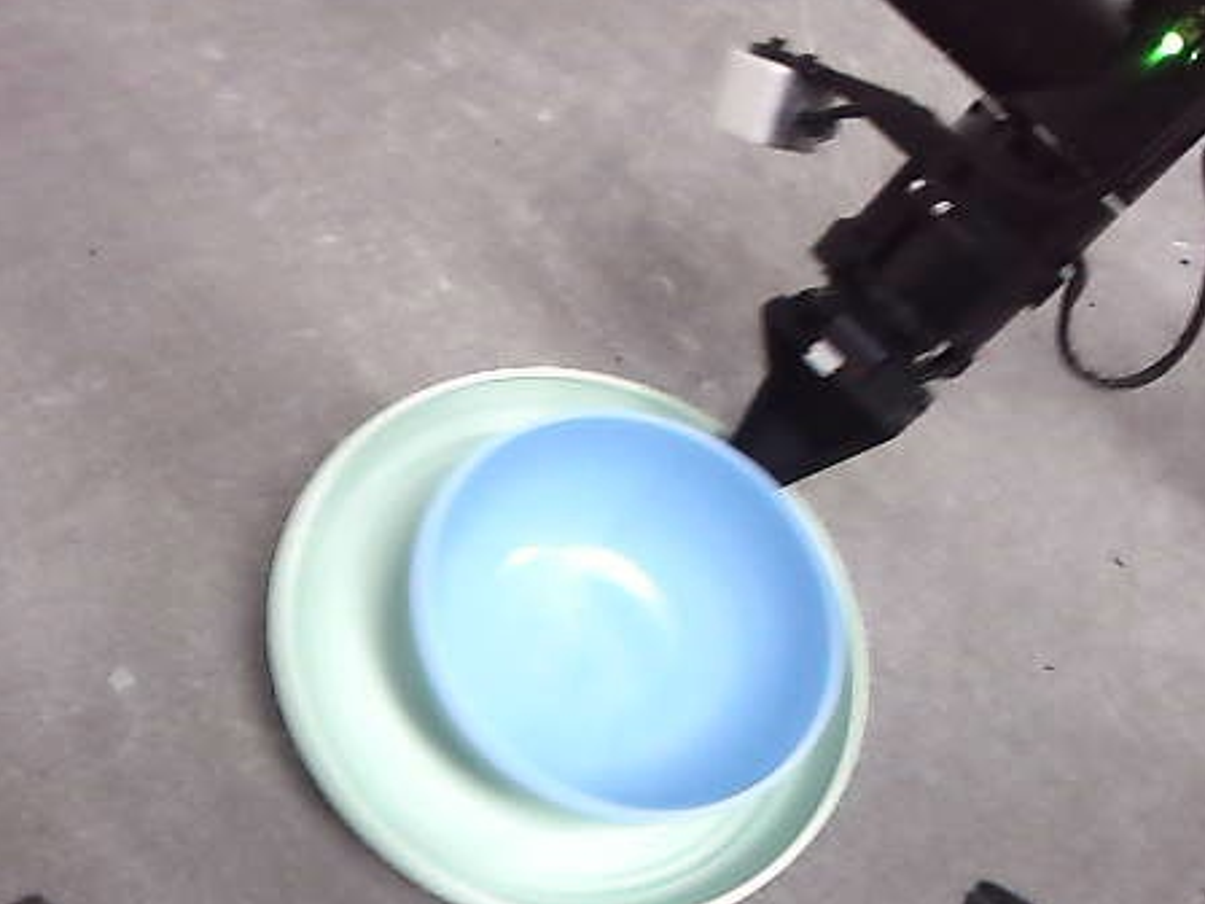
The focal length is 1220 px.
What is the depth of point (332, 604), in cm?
41.1
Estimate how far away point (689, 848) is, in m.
0.402
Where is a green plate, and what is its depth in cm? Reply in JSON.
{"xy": [528, 864], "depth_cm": 38.7}
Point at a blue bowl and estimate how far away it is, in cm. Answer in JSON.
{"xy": [630, 630], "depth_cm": 44.7}
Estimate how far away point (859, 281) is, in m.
0.410
